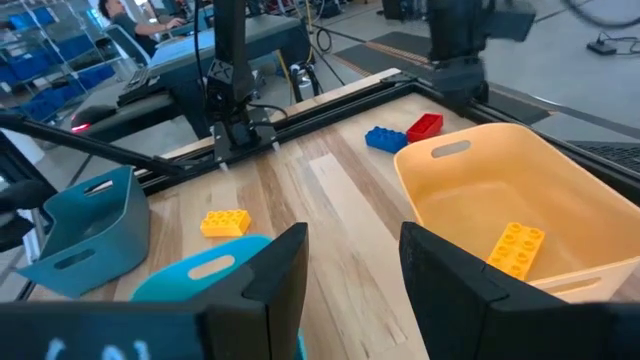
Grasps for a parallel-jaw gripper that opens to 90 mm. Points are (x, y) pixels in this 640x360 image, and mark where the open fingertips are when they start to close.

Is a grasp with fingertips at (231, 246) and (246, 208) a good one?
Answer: Yes

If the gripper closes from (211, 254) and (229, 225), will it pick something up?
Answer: No

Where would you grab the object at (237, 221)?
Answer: [[226, 247], [235, 208]]

